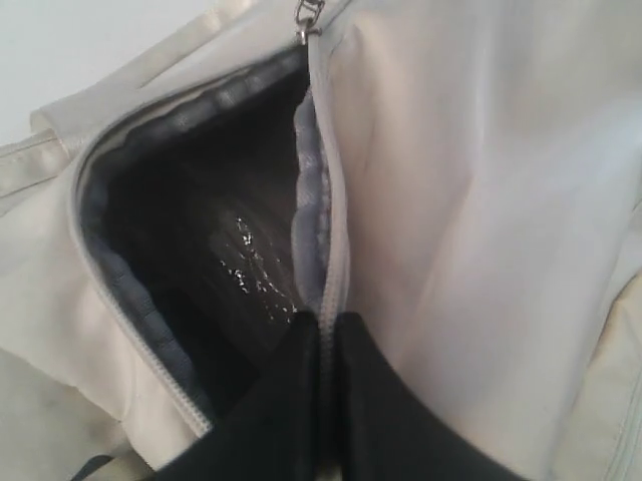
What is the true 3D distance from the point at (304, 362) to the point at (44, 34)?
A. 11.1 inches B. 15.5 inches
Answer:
B
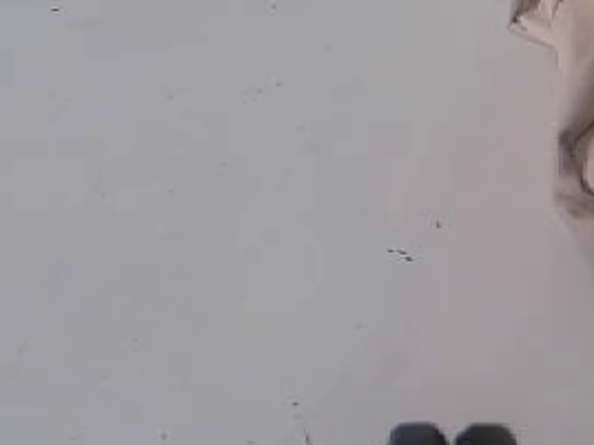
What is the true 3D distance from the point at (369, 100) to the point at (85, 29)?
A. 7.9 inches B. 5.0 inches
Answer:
B
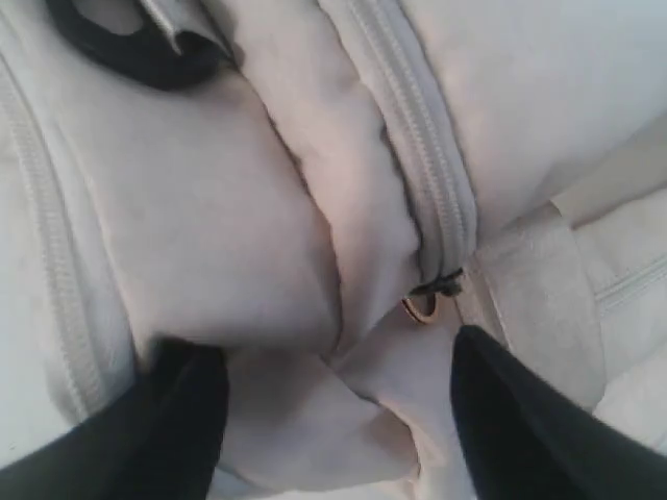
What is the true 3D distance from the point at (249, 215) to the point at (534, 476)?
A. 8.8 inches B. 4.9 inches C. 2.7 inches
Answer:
C
